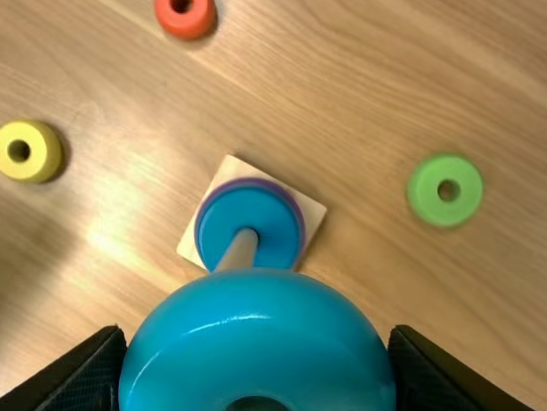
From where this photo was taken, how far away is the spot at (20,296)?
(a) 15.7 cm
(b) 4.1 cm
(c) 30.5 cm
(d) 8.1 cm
c
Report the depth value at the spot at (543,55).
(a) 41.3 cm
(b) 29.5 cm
b
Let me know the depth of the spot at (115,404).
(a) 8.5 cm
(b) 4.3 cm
a
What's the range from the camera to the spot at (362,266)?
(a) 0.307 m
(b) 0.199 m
a
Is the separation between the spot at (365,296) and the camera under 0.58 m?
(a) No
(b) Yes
b
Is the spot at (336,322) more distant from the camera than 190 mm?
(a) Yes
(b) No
b
